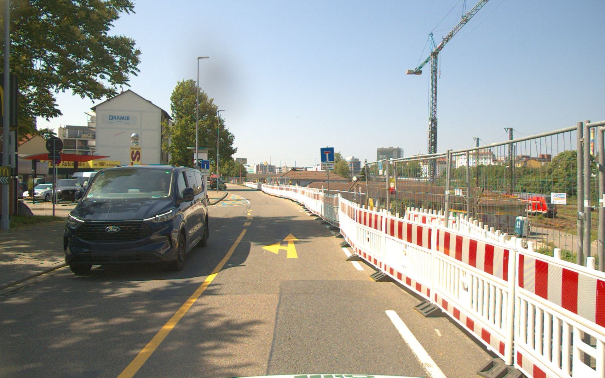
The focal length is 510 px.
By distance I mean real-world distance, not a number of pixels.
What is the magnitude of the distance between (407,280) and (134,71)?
610 inches

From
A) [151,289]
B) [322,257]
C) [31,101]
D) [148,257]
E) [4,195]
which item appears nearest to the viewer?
[151,289]

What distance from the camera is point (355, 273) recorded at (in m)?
8.81

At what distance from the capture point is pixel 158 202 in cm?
933

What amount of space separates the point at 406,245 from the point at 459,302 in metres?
2.03

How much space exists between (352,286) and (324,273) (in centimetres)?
119

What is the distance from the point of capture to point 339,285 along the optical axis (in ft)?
25.6

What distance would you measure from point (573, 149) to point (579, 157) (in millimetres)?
103

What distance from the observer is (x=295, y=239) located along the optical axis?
46.2 ft

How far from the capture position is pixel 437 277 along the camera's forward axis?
247 inches

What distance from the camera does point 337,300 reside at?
6.78 metres

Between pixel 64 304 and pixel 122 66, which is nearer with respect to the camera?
pixel 64 304

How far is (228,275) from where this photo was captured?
888cm

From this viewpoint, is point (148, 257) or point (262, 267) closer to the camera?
point (148, 257)

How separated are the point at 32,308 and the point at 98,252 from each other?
2.19 m

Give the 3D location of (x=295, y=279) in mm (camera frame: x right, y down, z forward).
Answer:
(-203, 1485, 8435)

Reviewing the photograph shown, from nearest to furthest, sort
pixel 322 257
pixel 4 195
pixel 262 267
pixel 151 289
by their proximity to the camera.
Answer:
pixel 151 289 → pixel 262 267 → pixel 322 257 → pixel 4 195

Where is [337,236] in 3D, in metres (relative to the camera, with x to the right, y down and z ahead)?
(0.88, 1.39, 14.69)

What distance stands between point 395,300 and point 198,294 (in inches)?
110

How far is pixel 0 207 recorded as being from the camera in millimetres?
15740

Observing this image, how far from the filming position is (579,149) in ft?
13.4

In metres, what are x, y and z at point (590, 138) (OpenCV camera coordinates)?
(2.16, -0.34, 3.88)
